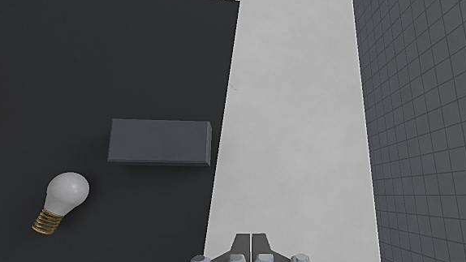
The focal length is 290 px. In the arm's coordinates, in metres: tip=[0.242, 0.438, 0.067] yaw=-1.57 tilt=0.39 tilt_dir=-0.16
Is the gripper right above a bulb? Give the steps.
Bulb: at (61, 200)
Where the gripper would land: (245, 228)
Error right in the picture ≈ -0.122 m
Error up in the picture ≈ 0.022 m
Picture right, in the arm's axes = (cos(yaw), sin(yaw)) = (cos(-1.57), sin(-1.57)) = (0.001, -1.000)
Picture up, in the arm's axes = (-sin(yaw), cos(yaw)) = (1.000, 0.001)
Move = error right * picture right + error up * picture up = -0.122 * (0.001, -1.000) + 0.022 * (1.000, 0.001) = (0.022, 0.122) m
Target = tip + move = (0.242, 0.438) + (0.022, 0.122) = (0.264, 0.560) m
Distance to move = sqrt(0.022^2 + 0.122^2) = 0.124 m
Lined up (within 0.02 m)? 0.124 >= 0.02, so no
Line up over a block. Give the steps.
Block: at (160, 143)
Where the gripper would land: (245, 228)
Error right in the picture ≈ -0.060 m
Error up in the picture ≈ 0.060 m
Picture right, in the arm's axes = (cos(yaw), sin(yaw)) = (cos(-1.57), sin(-1.57)) = (0.001, -1.000)
Picture up, in the arm's axes = (-sin(yaw), cos(yaw)) = (1.000, 0.001)
Move = error right * picture right + error up * picture up = -0.060 * (0.001, -1.000) + 0.060 * (1.000, 0.001) = (0.060, 0.060) m
Target = tip + move = (0.242, 0.438) + (0.060, 0.060) = (0.302, 0.498) m
Distance to move = sqrt(0.060^2 + 0.060^2) = 0.085 m
Lined up before the move (within 0.02 m)? 0.085 >= 0.02, so no
